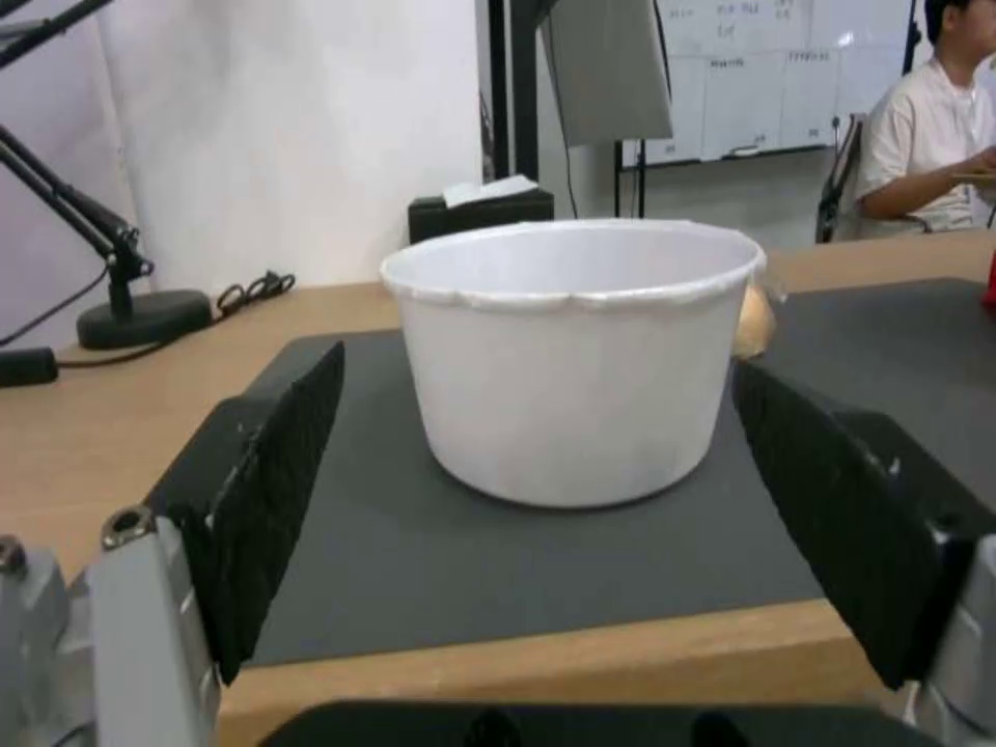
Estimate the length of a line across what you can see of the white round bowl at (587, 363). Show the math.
Actual size ≈ 17.1 cm
Edge pixels: (413, 373), (728, 356)
Apparent size = sqrt((728 - 413)^2 + (373 - 356)^2) = 315 px
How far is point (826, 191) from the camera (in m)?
2.142
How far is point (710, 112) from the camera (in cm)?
271.4
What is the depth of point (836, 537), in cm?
8.9
